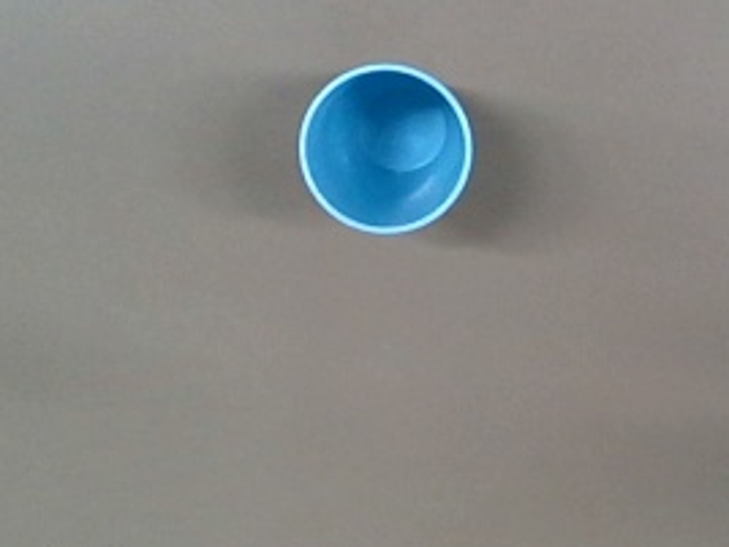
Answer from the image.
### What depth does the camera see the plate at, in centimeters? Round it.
Not visible.

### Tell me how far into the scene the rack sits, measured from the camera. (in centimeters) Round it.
Rack not found.

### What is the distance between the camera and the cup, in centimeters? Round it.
Roughly 58 cm.

